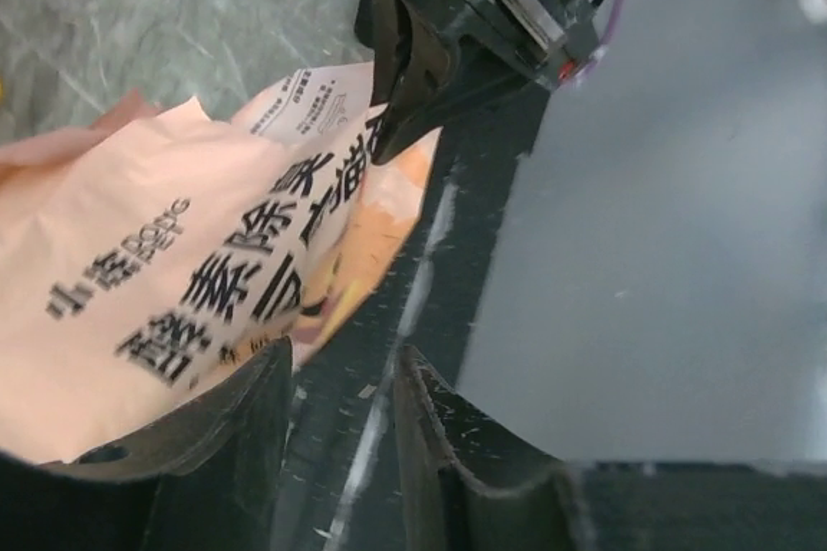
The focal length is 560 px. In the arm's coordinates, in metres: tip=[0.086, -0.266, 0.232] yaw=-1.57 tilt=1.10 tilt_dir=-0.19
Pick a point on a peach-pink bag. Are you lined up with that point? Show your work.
Peach-pink bag: pixel (101, 267)
Where the gripper would land, going straight down: (234, 375)
Error right in the image ≈ -0.068 m
Error up in the image ≈ 0.032 m
Image right, in the arm's axes = (cos(yaw), sin(yaw)) = (cos(-1.57), sin(-1.57)) = (0.001, -1.000)
Image up, in the arm's axes = (-sin(yaw), cos(yaw)) = (1.000, 0.001)
Move = error right × image right + error up × image up = -0.068 × (0.001, -1.000) + 0.032 × (1.000, 0.001) = (0.032, 0.068) m
Target = tip + move = (0.086, -0.266) + (0.032, 0.068) = (0.118, -0.198) m
Distance to move = √(0.032² + 0.068²) = 0.075 m
Lined up (within 0.02 m)? 0.075 ≥ 0.02, so no
